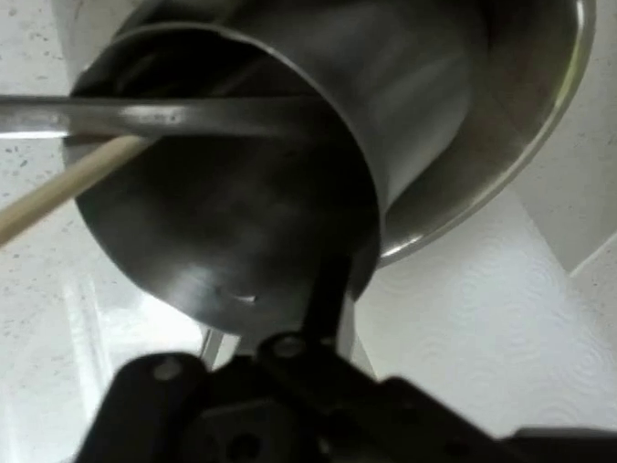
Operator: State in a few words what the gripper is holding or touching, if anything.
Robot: Apparently the rim of a metal cup.
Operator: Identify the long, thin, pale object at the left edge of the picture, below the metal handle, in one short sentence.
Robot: It is a light-coloured stick or handle that looks wooden.
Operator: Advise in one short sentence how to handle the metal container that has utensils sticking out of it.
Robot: Grip it firmly and keep it from tipping further so the utensils don't slide out.
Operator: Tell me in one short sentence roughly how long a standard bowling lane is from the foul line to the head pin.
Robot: A standard bowling lane is about 18 metres (60 feet) from the foul line to the head pin.
Operator: Kindly provide the distance between the spot at pixel <175, 196> and the cup at <402, 78>.
Robot: Around 74 mm.
